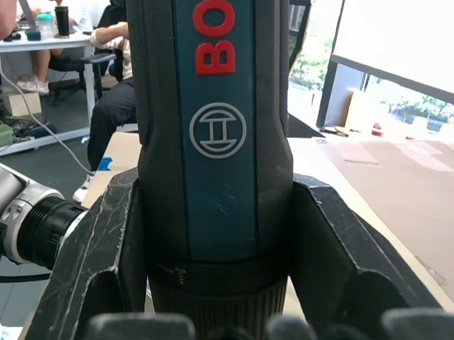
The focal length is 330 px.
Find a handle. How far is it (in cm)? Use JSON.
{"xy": [210, 111], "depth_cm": 6.7}
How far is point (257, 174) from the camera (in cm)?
7.0
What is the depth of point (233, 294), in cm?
7.7
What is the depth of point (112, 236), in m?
0.061
